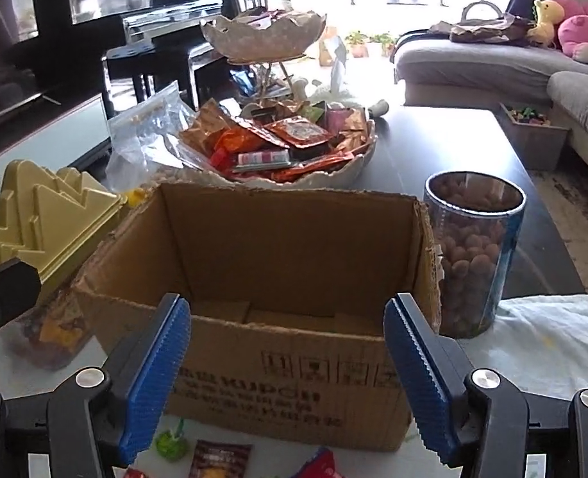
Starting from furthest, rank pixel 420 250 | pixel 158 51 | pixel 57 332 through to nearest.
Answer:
pixel 158 51 > pixel 57 332 > pixel 420 250

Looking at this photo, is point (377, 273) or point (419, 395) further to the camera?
point (377, 273)

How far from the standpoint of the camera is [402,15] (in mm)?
3483

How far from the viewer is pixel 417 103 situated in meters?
1.75

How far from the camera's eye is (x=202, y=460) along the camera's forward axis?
274 mm

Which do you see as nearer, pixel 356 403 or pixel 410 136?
pixel 356 403

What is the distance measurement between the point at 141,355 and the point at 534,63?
6.370ft

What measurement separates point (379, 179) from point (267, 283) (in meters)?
0.34

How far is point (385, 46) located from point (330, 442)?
153.05 inches

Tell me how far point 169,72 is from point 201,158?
5.509 ft

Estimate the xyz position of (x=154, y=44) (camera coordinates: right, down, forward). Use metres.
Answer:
(-0.778, -1.057, 1.896)

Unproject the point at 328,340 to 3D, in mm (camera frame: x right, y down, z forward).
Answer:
(18, 52, 198)

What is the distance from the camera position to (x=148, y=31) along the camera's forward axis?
1.53 metres

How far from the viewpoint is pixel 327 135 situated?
1.782 ft

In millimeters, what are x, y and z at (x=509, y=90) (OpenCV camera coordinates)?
(995, -652, 1522)

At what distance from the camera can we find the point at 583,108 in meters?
1.11

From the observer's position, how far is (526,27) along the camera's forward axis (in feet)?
5.53

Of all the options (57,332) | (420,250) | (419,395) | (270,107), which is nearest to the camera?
(419,395)

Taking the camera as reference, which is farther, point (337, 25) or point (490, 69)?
point (337, 25)

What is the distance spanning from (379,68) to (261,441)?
343.8 cm

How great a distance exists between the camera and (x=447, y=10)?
3305mm

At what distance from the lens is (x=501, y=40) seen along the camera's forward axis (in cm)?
163.7

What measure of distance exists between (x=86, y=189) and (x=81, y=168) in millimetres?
1307
